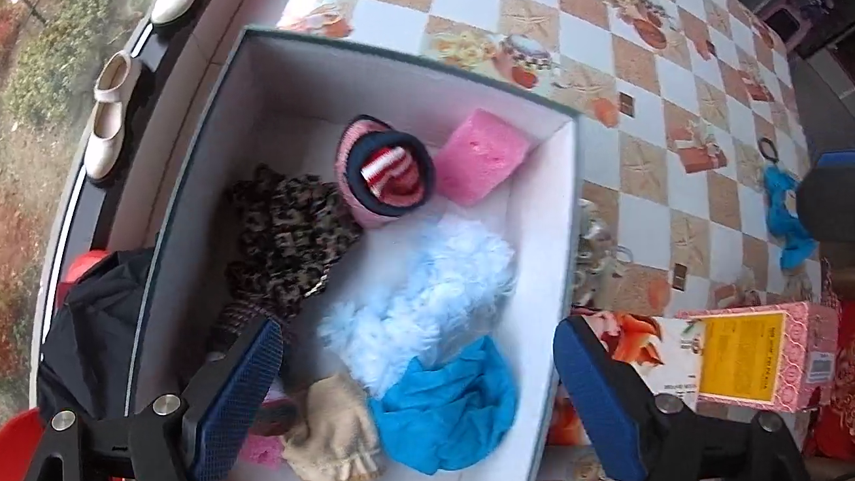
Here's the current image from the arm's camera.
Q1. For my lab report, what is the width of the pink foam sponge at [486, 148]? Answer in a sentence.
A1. From the image, the width of the pink foam sponge at [486, 148] is estimated at 4.4 centimeters.

